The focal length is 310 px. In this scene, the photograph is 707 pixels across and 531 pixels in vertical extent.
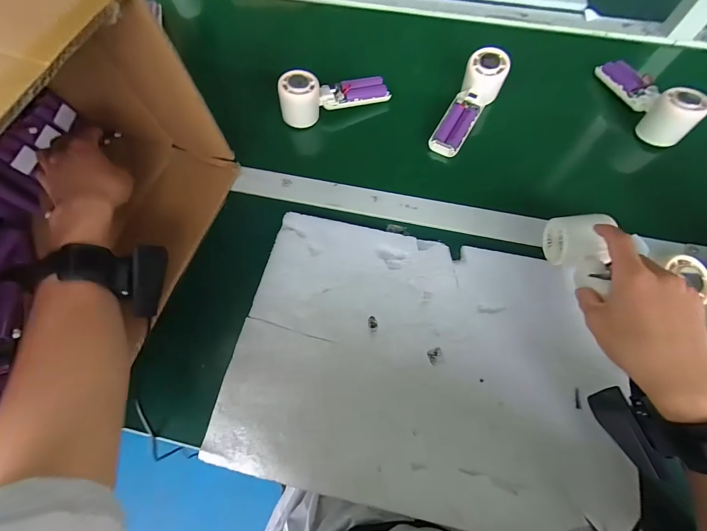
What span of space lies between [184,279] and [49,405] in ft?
0.569

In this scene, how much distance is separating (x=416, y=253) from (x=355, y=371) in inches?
6.09

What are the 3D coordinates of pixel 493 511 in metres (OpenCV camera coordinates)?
(0.124, 0.217, 0.278)

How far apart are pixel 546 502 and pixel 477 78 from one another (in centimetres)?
50.8

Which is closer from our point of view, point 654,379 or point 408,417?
point 654,379

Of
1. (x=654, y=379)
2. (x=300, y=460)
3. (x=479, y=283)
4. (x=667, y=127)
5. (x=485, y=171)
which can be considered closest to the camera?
(x=654, y=379)

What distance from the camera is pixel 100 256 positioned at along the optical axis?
0.942ft

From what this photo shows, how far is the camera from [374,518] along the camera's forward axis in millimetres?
340

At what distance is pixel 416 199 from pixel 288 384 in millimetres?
277

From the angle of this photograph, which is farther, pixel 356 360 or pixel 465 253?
pixel 465 253

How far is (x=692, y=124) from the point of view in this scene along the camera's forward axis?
0.408 metres

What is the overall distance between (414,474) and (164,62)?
0.458 m

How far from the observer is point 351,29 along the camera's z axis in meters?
0.605

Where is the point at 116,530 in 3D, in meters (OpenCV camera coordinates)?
(-0.149, 0.167, 0.198)

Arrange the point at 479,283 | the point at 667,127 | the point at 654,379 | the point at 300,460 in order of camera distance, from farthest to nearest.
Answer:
the point at 667,127 > the point at 479,283 > the point at 300,460 > the point at 654,379

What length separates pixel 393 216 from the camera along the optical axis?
415mm

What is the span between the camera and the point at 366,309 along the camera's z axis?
0.358 meters

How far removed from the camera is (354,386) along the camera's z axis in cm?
33.0

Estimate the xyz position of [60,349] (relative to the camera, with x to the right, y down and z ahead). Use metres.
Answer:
(-0.224, 0.064, 0.241)

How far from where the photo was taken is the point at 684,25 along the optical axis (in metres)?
0.511

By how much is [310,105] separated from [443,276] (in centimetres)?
30.6

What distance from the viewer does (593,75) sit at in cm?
51.8

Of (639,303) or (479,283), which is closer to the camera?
(639,303)
